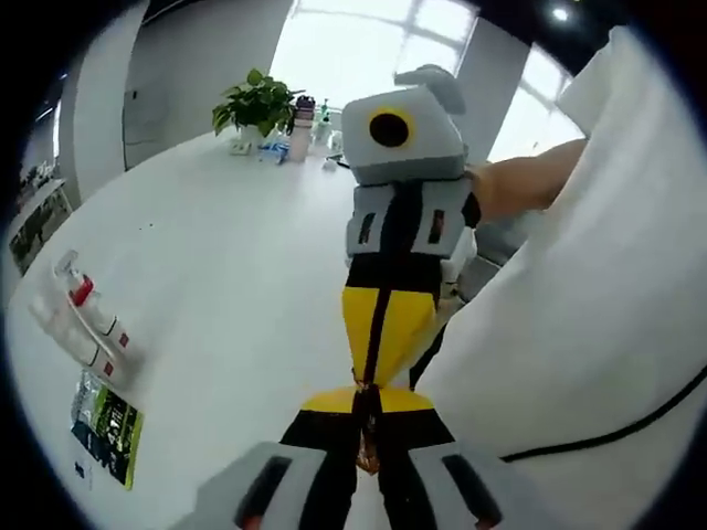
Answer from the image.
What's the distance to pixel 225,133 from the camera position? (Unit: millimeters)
1006 millimeters.
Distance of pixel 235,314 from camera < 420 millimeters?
yes
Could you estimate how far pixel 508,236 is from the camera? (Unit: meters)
Its depth is about 1.224 meters.
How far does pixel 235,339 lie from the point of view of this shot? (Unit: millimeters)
Depth: 267 millimeters.
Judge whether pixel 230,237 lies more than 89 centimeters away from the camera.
no
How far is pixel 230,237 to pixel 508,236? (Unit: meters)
About 1.431 meters, straight-line.
